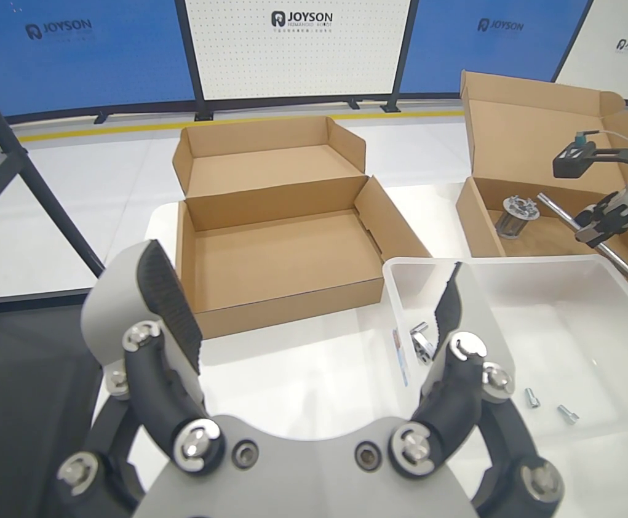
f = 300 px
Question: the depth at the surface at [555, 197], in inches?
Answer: About 22 inches from the camera.

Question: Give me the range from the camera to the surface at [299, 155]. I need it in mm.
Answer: Somewhere near 618 millimeters.

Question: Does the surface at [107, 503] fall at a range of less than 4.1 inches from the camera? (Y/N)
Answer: Y

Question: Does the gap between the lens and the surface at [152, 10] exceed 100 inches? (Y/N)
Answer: N

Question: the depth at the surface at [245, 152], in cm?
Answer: That's 62 centimeters.

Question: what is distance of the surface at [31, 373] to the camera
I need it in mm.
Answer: I'd estimate 483 millimeters.

